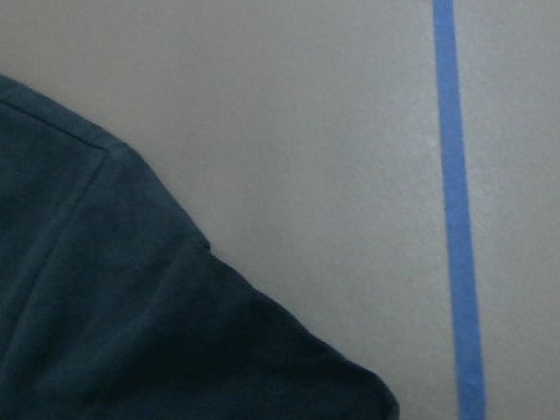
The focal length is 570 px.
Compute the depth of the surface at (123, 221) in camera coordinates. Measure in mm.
about 248 millimetres
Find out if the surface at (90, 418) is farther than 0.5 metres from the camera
no
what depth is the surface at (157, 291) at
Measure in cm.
about 23.5 centimetres
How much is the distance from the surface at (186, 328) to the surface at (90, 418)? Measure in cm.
about 4.6 centimetres
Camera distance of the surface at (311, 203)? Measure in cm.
about 24.5 centimetres
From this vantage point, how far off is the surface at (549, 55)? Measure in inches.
about 10.3 inches
